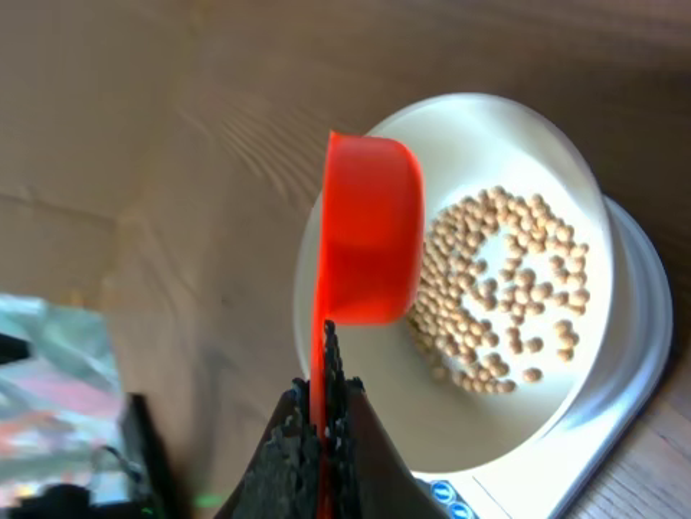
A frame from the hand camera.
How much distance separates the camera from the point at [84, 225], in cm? 87.4 cm
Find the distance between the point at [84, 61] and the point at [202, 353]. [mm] 553 mm
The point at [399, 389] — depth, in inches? 10.2 in
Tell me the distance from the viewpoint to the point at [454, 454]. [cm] 20.2 cm
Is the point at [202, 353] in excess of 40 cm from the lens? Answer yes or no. yes
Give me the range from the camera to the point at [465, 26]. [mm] 351 mm
